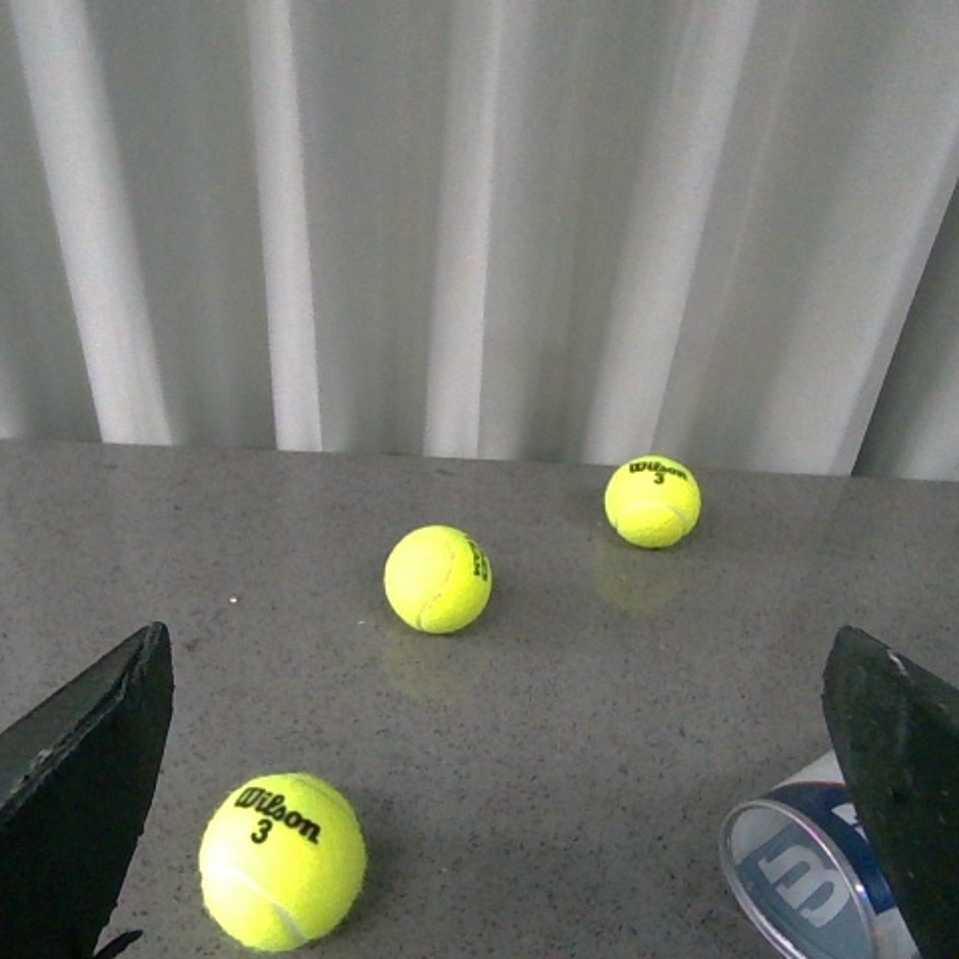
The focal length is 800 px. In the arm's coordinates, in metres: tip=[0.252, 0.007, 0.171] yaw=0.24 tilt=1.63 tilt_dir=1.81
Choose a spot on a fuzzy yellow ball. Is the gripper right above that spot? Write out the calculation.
Fuzzy yellow ball: pixel (284, 848)
Going straight down, the gripper lands: below the picture
Error right in the picture ≈ -0.054 m
Error up in the picture ≈ 0.131 m
Picture right, in the arm's axes = (cos(yaw), sin(yaw)) = (cos(0.24), sin(0.24)) = (0.971, 0.238)
Picture up, in the arm's axes = (-sin(yaw), cos(yaw)) = (-0.238, 0.971)
Move = error right × picture right + error up × picture up = -0.054 × (0.971, 0.238) + 0.131 × (-0.238, 0.971) = (-0.084, 0.114) m
Goal = tip + move = (0.252, 0.007) + (-0.084, 0.114) = (0.168, 0.121) m
Distance to move = √((-0.084)² + 0.114²) = 0.142 m
Lined up (within 0.02 m)? 0.142 ≥ 0.02, so no
